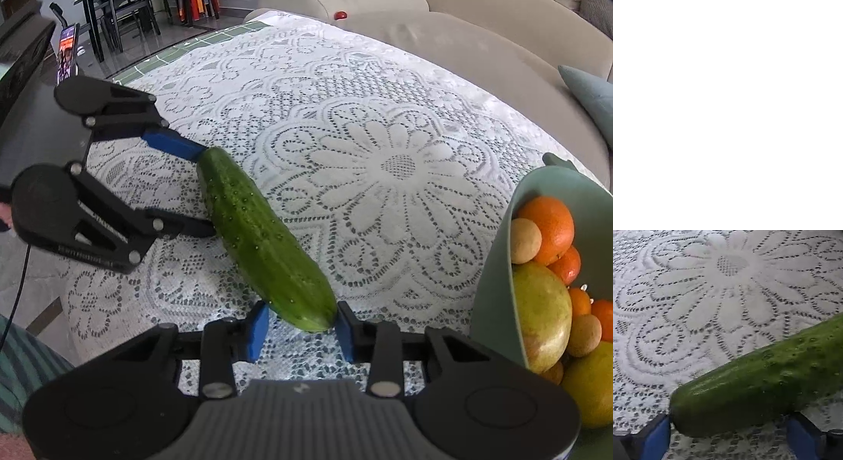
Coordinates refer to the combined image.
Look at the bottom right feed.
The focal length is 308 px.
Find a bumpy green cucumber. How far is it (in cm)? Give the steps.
Location: (792, 364)
Endpoints: (781, 341), (808, 403)
Size in pixels = √((808 - 781)² + (403 - 341)²) = 68 px
Actual size ≈ 3.4 cm
Distance = focal length × actual size / size in pixels = 308 × 3.4 / 68 = 15.4 cm
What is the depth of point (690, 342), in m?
0.223
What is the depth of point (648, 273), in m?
0.299
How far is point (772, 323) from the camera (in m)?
0.220
